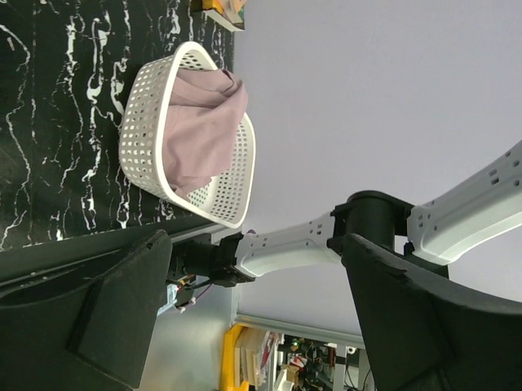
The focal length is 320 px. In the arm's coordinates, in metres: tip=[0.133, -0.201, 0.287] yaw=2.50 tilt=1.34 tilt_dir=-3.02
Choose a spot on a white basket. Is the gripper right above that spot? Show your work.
White basket: at (147, 106)
Where the gripper would land: left of the picture
Offset right in the picture ≈ 0.221 m
Offset up in the picture ≈ 0.103 m
Picture right, in the arm's axes = (cos(yaw), sin(yaw)) = (cos(2.50), sin(2.50)) = (-0.801, 0.598)
Picture up, in the arm's axes = (-sin(yaw), cos(yaw)) = (-0.598, -0.801)
Move = offset right * picture right + offset up * picture up = 0.221 * (-0.801, 0.598) + 0.103 * (-0.598, -0.801) = (-0.239, 0.050) m
Goal = tip + move = (0.133, -0.201) + (-0.239, 0.050) = (-0.106, -0.151) m
Length of the move = sqrt((-0.239)^2 + 0.050^2) = 0.244 m
Lined up (within 0.02 m)? 0.244 >= 0.02, so no
